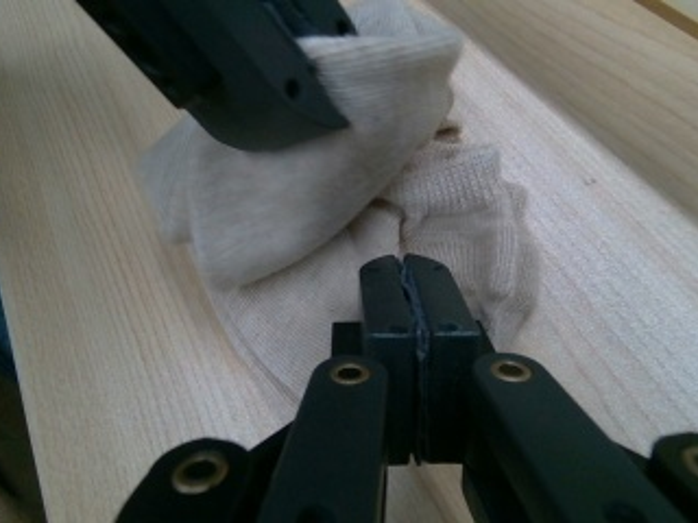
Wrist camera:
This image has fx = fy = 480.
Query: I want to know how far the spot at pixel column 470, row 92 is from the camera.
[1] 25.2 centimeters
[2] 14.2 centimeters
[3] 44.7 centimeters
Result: [2]
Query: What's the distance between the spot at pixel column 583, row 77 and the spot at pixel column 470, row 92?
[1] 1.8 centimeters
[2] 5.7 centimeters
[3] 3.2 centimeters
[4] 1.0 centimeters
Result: [3]
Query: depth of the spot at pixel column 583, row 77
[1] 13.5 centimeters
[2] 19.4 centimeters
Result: [1]
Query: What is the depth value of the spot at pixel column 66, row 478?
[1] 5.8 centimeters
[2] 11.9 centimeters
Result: [2]
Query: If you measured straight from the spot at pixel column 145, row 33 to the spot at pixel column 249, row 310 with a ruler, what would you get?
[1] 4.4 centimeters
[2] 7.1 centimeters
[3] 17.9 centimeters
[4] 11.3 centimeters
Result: [2]
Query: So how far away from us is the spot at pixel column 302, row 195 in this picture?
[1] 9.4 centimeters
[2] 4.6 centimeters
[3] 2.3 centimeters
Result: [1]
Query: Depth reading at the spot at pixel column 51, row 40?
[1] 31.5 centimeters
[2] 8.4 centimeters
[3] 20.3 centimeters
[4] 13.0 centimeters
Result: [3]
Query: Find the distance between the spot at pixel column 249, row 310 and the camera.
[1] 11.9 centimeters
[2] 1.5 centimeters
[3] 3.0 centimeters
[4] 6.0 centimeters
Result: [1]
